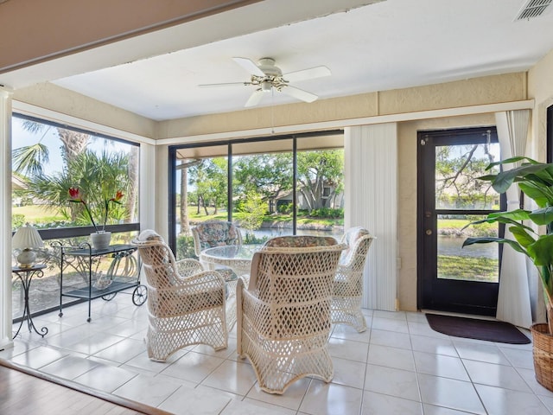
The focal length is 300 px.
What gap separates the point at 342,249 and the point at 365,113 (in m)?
2.23

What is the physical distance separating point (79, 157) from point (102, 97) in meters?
0.80

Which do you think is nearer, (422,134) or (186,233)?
(422,134)

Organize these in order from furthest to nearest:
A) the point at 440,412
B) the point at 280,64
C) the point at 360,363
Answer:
1. the point at 280,64
2. the point at 360,363
3. the point at 440,412

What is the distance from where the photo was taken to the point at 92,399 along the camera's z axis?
1.37 m

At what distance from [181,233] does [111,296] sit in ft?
4.34

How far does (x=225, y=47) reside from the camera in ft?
8.05

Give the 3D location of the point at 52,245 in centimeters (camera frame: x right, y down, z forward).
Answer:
(-253, 43, 334)

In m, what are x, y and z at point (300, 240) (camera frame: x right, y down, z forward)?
(0.16, 0.22, 2.00)

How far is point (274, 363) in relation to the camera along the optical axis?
194 cm

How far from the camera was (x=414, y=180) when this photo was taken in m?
3.44

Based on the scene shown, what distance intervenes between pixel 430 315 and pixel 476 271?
2.30 feet

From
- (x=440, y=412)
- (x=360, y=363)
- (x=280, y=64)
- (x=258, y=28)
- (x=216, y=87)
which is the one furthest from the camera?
(x=216, y=87)

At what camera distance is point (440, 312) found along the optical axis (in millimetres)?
3379

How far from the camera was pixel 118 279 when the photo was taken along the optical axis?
4031mm

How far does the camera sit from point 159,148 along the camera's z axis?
4.72m

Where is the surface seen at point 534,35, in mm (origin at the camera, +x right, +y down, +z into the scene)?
(2040, -1357, 2344)

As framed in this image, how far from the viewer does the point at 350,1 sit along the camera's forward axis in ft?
3.78

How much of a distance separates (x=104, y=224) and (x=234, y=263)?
2275 mm

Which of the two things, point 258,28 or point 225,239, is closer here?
point 258,28

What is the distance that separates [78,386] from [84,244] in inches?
98.0

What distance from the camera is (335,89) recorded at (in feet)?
11.3

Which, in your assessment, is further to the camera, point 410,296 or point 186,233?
point 186,233
